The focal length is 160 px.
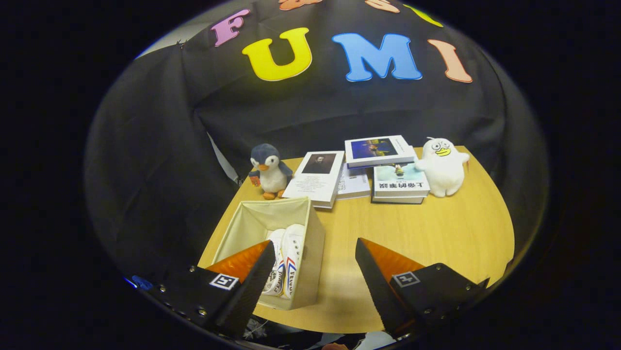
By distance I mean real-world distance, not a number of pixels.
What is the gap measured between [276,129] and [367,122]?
0.473 meters

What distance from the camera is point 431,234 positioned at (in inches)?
12.74

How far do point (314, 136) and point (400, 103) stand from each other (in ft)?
1.566

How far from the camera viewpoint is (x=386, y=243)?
0.356 meters

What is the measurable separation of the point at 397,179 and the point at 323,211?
0.842 feet

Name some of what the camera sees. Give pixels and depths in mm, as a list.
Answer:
- open storage box [310,243]: 289 mm

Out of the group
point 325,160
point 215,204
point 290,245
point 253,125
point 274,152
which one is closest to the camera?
point 290,245

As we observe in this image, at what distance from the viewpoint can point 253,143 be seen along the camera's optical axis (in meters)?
0.901

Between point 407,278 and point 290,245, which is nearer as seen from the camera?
point 407,278

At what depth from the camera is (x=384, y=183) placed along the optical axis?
431mm

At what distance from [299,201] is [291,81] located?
0.640 meters

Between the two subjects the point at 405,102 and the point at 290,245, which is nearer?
the point at 290,245

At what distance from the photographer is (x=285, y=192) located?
514 millimetres

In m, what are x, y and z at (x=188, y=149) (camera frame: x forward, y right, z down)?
(0.745, -0.792, -0.224)

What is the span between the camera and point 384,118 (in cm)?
64.9

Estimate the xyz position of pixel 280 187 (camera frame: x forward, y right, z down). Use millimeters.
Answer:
(578, -129, 28)

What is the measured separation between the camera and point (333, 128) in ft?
2.466

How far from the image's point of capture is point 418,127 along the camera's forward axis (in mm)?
623
